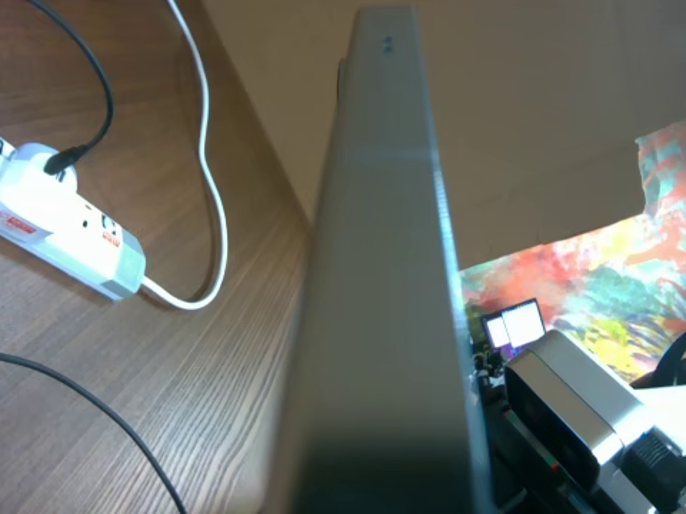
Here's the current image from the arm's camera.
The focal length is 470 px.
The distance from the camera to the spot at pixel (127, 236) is 46 centimetres.
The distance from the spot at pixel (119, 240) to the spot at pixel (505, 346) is 238 centimetres.
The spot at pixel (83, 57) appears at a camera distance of 51 centimetres.
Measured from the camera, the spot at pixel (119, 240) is 45 centimetres away.
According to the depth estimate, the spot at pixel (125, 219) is 50 centimetres from the camera.
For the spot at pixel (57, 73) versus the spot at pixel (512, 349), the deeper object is the spot at pixel (512, 349).
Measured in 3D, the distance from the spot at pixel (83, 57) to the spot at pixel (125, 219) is 18 centimetres.
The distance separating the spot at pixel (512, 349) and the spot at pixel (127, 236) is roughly 238 centimetres.
